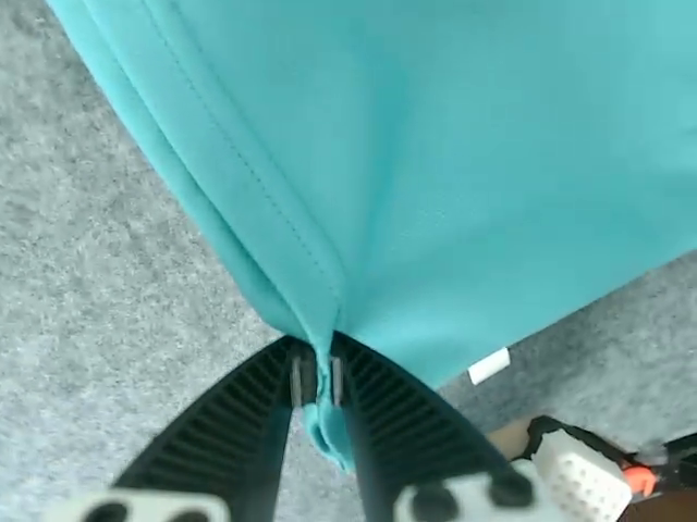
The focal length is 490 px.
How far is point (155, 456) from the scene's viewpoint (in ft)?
0.279

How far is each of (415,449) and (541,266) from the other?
0.116 m

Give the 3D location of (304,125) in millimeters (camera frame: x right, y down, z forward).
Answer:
(-13, -42, 149)

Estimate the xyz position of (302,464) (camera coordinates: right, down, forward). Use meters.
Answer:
(-0.022, 0.097, 0.238)

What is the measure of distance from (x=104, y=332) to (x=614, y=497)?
0.251 metres

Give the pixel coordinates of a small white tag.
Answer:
[489,367]

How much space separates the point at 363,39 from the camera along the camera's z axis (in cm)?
14.3

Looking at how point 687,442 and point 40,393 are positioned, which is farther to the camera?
point 687,442

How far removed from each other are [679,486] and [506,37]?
0.261m

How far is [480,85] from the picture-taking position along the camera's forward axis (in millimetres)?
153

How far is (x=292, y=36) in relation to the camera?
140 mm

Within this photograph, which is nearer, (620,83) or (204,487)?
(204,487)

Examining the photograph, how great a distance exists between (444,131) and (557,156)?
0.041 metres

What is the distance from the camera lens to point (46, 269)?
0.582 ft

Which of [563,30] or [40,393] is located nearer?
[563,30]

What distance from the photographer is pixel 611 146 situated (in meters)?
0.167

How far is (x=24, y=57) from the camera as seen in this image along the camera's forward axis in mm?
143

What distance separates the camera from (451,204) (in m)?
0.169
